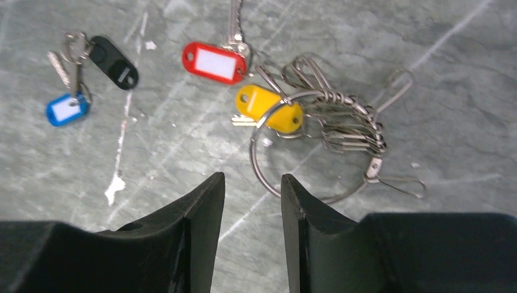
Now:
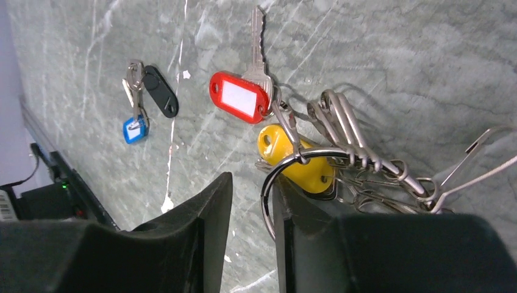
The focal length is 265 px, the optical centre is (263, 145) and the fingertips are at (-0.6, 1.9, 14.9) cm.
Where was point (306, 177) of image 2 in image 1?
[281, 122]
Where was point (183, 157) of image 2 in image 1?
[142, 129]
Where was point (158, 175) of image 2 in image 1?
[102, 156]
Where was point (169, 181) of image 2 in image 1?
[120, 159]
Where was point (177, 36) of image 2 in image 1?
[139, 8]
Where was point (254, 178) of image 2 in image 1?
[229, 133]
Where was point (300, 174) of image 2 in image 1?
[276, 121]
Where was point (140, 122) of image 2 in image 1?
[80, 99]
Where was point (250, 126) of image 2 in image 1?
[225, 89]
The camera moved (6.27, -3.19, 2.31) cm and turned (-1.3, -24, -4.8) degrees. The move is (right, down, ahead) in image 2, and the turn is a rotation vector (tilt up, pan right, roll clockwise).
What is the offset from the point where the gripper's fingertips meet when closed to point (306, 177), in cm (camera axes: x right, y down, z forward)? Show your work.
In image 1: (281, 122)
Lens distortion: small
With the camera's turn undone = (281, 122) rotated by (1.3, 24, 4.8) degrees = (406, 119)
Disparity in x = 406 - 306 = 100 px
Pixels from centre = 406 - 263 = 143 px
Depth = (focal length × move right - pixels from centre × move ahead) / disparity = (265 × 6.27 - 143 × 2.31) / 100 = (1661.55 - 330.33) / 100 = 1331.22 / 100 = 13.3 cm
Right of the camera = (x - centre x) × depth / focal length = (306 - 263) × 13.3 / 265 = 2.2 cm
Down from the camera = (y - centre y) × depth / focal length = (177 - 145) × 13.3 / 265 = 1.6 cm
Offset = (right, down, depth) - fingertips = (2.2, 1.6, 13.3) - (-0.6, 1.9, 14.9) = (2.8, -0.3, -1.6) cm
Would closing now pinch that exact spot? maybe
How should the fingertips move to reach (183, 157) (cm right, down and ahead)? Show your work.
In image 1: (142, 129)
Lens distortion: small
With the camera's turn undone = (142, 129) rotated by (1.3, 24, 4.8) degrees = (262, 120)
Disparity in x = 262 - 183 = 79 px
Pixels from centre = 262 - 263 = -1 px
Depth = (focal length × move right - pixels from centre × move ahead) / disparity = (265 × 6.27 - (-1) × 2.31) / 79 = (1661.55 - (-2.31)) / 79 = 1663.86 / 79 = 21.1 cm
Right of the camera = (x - centre x) × depth / focal length = (183 - 263) × 21.1 / 265 = -6.4 cm
Down from the camera = (y - centre y) × depth / focal length = (157 - 145) × 21.1 / 265 = 1.0 cm
Offset = (right, down, depth) - fingertips = (-6.4, 1.0, 21.1) - (-0.6, 1.9, 14.9) = (-5.8, -0.9, 6.2) cm
Would closing now pinch that exact spot? no
